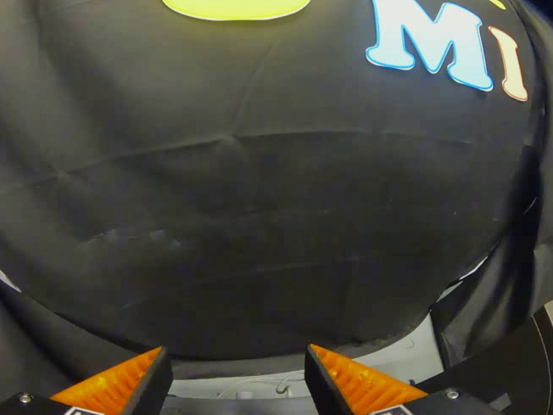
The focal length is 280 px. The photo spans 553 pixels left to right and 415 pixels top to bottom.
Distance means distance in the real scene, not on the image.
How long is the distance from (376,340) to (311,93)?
3.441 ft

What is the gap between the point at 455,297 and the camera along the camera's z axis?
97.2 cm

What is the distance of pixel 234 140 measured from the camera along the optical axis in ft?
1.65

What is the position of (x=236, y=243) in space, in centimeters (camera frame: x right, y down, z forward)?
(-9.0, 9.1, 61.2)

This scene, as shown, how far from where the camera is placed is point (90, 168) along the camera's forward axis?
41.2 cm

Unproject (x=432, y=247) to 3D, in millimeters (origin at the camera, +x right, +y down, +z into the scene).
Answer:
(490, 124, 764)

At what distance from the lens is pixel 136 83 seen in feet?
1.26

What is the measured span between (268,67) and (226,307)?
666 millimetres

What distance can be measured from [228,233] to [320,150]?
0.28m

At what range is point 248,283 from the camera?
677 millimetres

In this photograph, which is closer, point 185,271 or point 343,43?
point 343,43

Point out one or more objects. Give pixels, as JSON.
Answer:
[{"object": "washing machine", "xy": [254, 399]}]

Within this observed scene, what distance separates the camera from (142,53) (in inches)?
14.13

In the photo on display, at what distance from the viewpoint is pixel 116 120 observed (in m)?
0.40

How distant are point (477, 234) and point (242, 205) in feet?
2.63

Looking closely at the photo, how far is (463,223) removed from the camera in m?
0.73

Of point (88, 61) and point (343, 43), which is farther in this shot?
point (343, 43)

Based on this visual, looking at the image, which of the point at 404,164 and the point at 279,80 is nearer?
the point at 279,80
